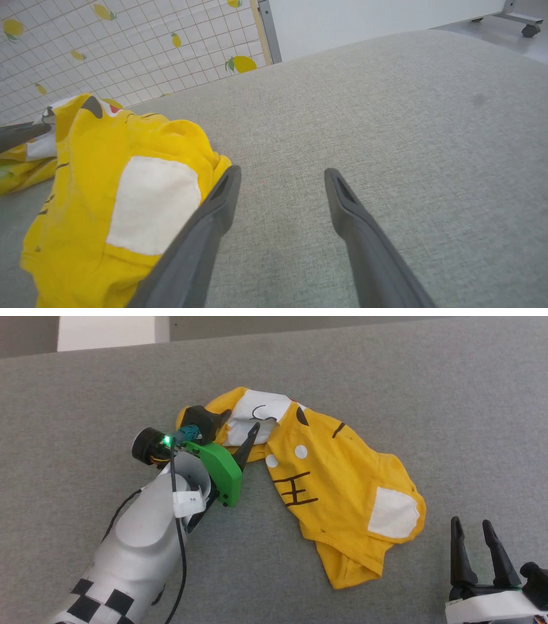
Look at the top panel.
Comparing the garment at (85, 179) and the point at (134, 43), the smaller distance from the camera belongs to the garment at (85, 179).
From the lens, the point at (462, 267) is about 98 millimetres away.
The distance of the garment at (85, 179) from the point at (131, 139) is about 37 millimetres.
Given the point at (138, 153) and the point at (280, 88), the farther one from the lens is the point at (280, 88).
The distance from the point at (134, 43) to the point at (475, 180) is 941 millimetres.
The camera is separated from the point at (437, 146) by 155 millimetres.
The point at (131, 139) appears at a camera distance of 139 millimetres.
